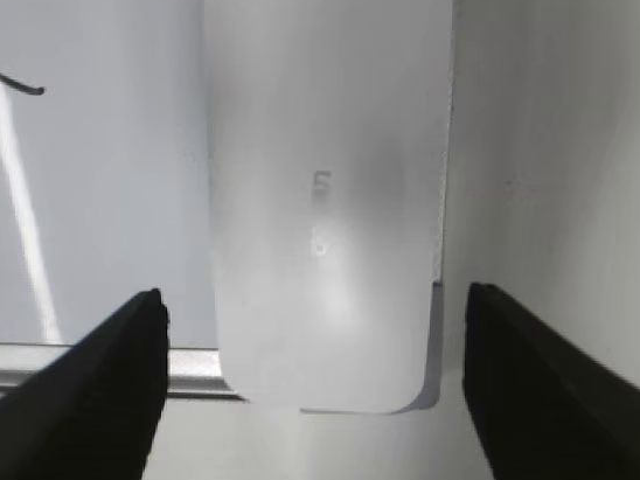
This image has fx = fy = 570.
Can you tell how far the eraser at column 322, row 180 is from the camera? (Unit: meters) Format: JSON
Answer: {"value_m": 0.149}
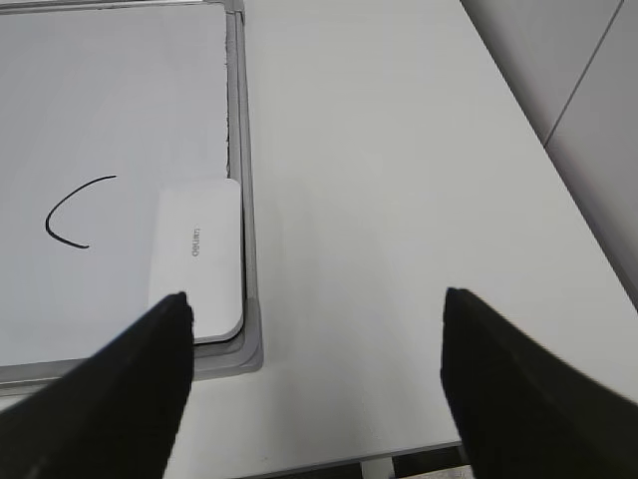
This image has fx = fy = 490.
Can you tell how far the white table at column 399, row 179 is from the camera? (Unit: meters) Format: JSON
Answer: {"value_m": 0.428}
